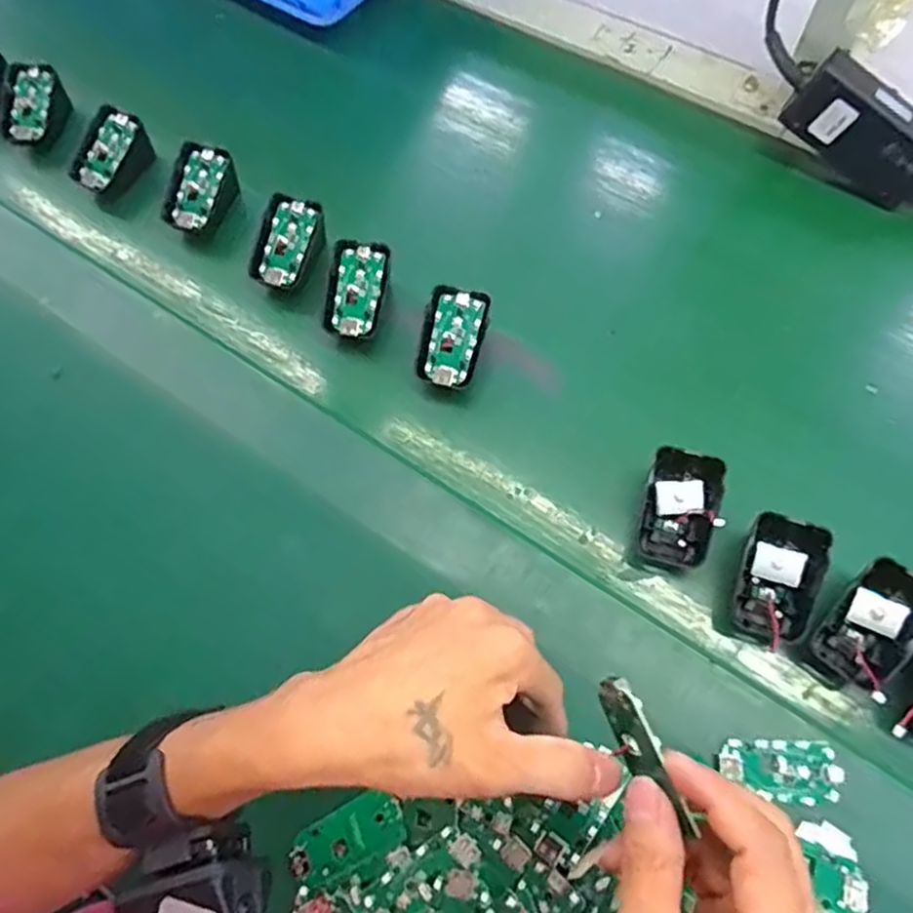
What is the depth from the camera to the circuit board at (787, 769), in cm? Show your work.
Opposite edges: (714, 768), (844, 772)
True size across the view ≈ 7.1 cm
Size in pixels = √((844 - 714)² + (772 - 768)²) = 130 px
Focal length ≈ 680 px
Distance = focal length · true size / size in pixels = 680 · 7.1 / 130 = 37.1 cm
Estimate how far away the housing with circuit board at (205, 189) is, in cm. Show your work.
Opposite edges: (216, 147), (191, 236)
True size across the view ≈ 7.4 cm
Size in pixels = √((216 - 191)² + (236 - 147)²) = 92 px
Distance = focal length · true size / size in pixels = 680 · 7.4 / 92 = 54.7 cm
